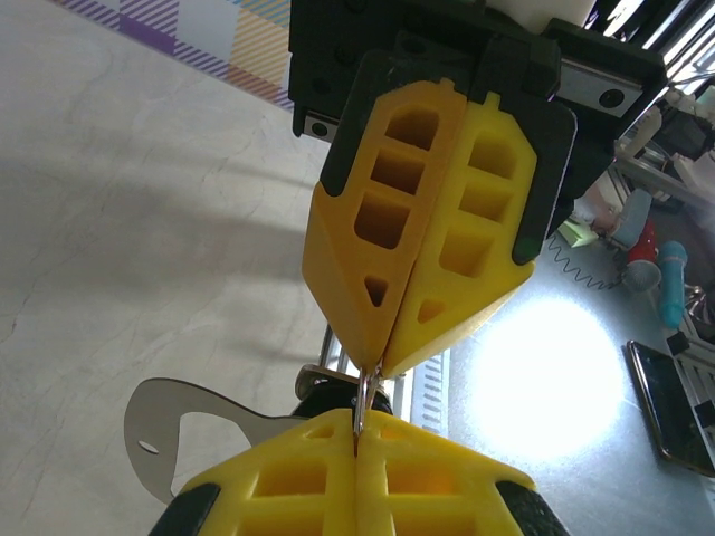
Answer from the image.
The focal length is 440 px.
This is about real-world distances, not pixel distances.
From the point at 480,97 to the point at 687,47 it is 0.67 metres.
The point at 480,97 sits 0.10 metres from the camera.
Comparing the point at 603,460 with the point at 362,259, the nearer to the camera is the point at 362,259.
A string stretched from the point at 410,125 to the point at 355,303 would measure 0.04 metres.
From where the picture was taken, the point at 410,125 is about 0.10 metres away.
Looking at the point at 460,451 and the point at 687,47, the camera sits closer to the point at 460,451.
